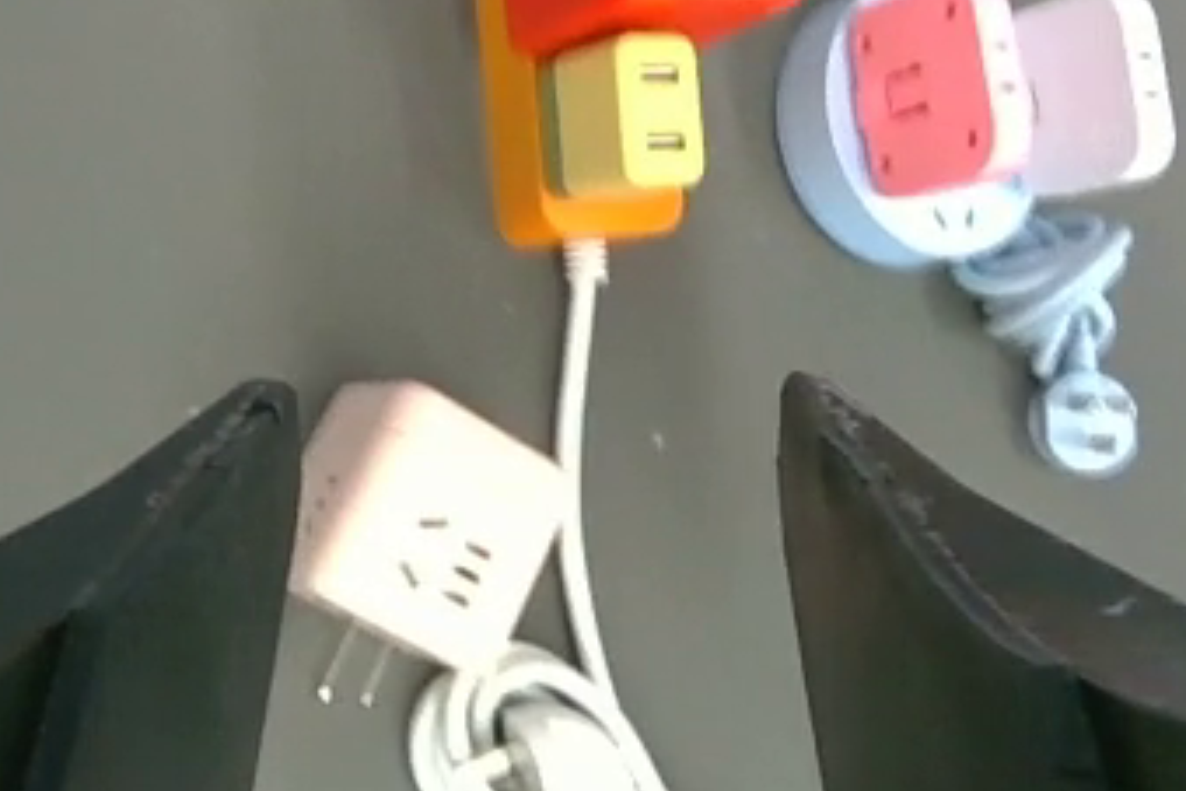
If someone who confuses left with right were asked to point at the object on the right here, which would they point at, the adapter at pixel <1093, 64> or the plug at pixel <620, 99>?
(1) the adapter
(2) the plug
2

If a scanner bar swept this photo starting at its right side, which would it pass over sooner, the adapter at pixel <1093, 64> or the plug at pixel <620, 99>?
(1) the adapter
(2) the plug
1

